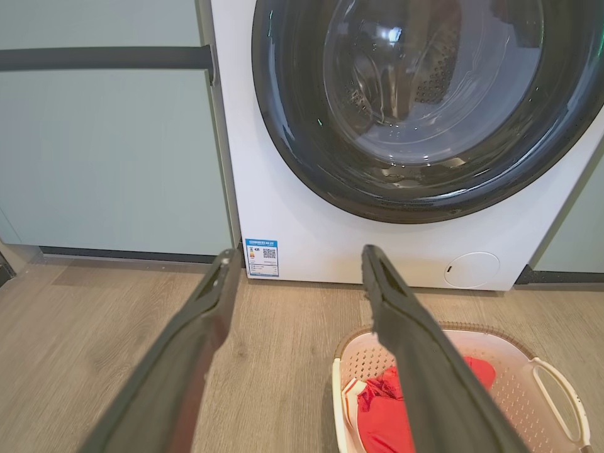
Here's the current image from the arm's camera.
<question>Identify the one closer to the camera: the basket @ (556, 391) or point (209, 163).
(1) the basket @ (556, 391)
(2) point (209, 163)</question>
<answer>1</answer>
<question>How far is it from the basket @ (556, 391) over to point (434, 382)?
(1) 5.6 centimeters
(2) 24.2 centimeters
(3) 50.3 centimeters
(4) 11.7 centimeters</question>
<answer>3</answer>
<question>Compute the depth of point (78, 419) in camera coordinates.
(1) 25.5 centimeters
(2) 35.9 centimeters
(3) 50.7 centimeters</question>
<answer>3</answer>
<question>What's the z-distance of point (434, 382) from the camera?
(1) 0.7 centimeters
(2) 3.0 centimeters
(3) 1.5 centimeters
(4) 5.9 centimeters</question>
<answer>4</answer>
<question>How far does the camera sit from point (553, 82)?
(1) 77.2 centimeters
(2) 40.3 centimeters</question>
<answer>2</answer>
<question>Along the viewing direction, how far away is point (454, 122)?
(1) 47.7 centimeters
(2) 19.7 centimeters
(3) 30.6 centimeters
(4) 74.3 centimeters</question>
<answer>1</answer>
<question>Work out how far point (553, 82) is from point (78, 419).
(1) 88.9 centimeters
(2) 41.9 centimeters</question>
<answer>1</answer>
<question>Distance of point (45, 315) from camera < 30 centimeters?
(1) Yes
(2) No</question>
<answer>2</answer>
